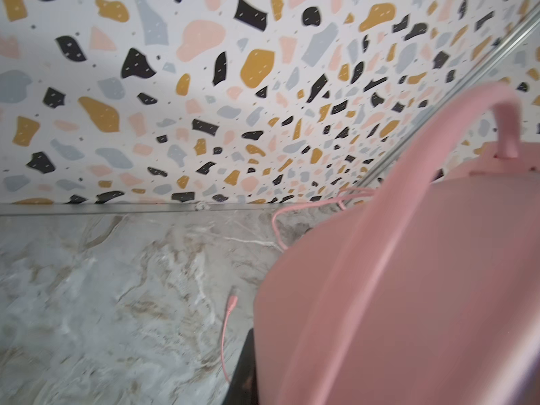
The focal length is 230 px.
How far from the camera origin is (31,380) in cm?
27.8

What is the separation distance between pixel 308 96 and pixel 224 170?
0.246 metres

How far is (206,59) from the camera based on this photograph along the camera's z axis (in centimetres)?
35.4

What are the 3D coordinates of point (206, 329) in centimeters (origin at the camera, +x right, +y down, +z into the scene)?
(-11.9, 22.1, 41.3)

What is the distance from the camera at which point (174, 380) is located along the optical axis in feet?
1.141

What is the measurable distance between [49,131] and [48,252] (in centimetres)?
17.8

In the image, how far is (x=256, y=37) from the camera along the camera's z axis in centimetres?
36.0

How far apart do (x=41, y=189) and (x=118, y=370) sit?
0.314 metres

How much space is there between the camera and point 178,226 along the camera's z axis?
0.510 meters

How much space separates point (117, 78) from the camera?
1.062 feet

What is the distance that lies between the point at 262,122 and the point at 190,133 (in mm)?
149

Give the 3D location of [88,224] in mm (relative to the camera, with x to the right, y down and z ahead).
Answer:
(-334, 38, 420)

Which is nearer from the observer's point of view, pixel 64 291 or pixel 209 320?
pixel 64 291

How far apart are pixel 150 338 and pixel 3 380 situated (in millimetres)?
161

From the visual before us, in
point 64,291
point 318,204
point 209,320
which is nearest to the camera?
point 64,291

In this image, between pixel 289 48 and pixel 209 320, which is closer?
pixel 289 48

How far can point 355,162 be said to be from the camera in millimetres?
792

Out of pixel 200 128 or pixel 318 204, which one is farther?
pixel 318 204

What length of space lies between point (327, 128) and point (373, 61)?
0.532 feet

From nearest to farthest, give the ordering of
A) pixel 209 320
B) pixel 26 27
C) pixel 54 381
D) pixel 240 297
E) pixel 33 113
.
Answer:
pixel 26 27 → pixel 54 381 → pixel 33 113 → pixel 209 320 → pixel 240 297

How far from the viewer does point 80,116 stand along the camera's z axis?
34.0 cm

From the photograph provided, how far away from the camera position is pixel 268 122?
500 mm

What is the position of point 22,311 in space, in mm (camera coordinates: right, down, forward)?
(-344, 141, 312)
